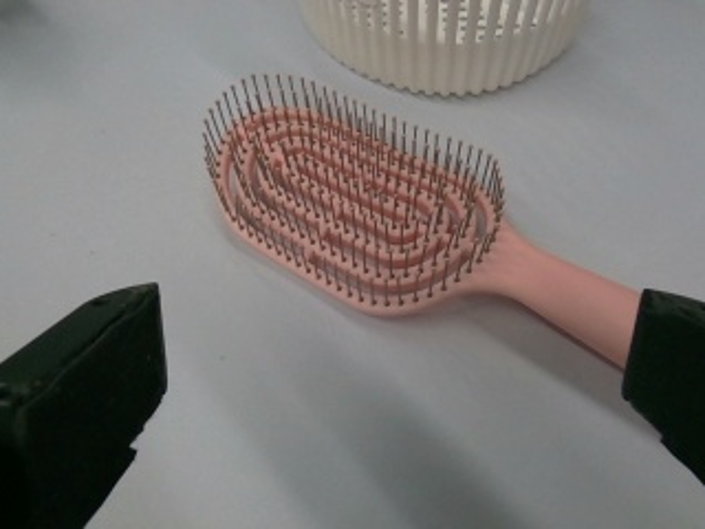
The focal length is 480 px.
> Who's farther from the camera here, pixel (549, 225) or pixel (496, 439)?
Pixel (549, 225) is the farther one.
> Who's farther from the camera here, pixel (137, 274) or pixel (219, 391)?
Pixel (137, 274) is the farther one.
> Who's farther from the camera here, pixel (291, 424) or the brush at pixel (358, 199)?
The brush at pixel (358, 199) is the farther one.
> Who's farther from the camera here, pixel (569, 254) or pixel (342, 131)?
Pixel (342, 131) is the farther one.
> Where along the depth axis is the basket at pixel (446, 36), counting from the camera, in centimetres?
It's about 19 cm away.
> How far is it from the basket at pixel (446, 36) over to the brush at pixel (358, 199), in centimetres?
About 8 cm.
